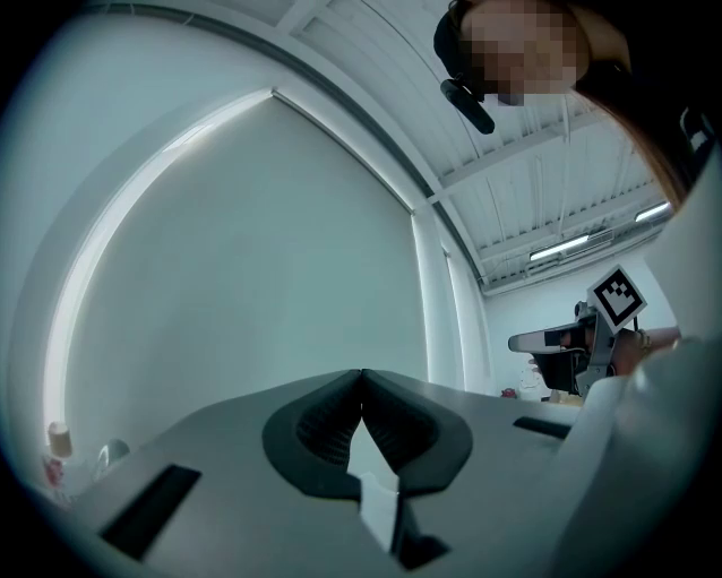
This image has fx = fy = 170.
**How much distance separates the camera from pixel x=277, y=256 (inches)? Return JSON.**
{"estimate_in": 21.4}

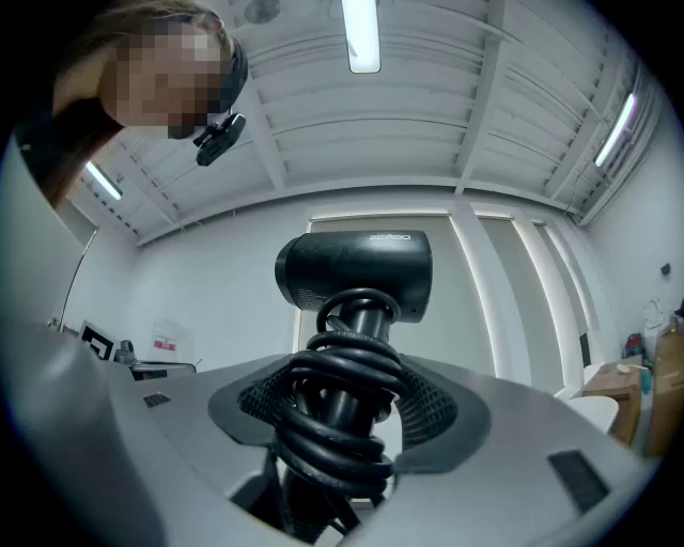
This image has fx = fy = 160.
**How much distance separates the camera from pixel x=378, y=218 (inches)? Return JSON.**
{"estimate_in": 69.2}

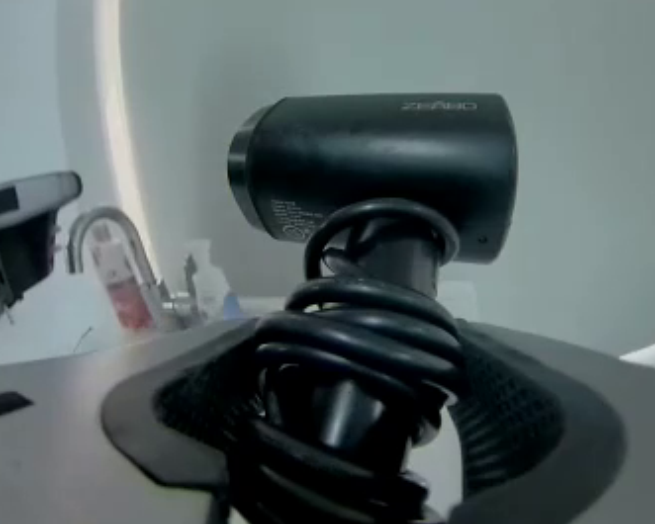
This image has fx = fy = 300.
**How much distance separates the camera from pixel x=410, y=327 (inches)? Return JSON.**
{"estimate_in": 3.6}

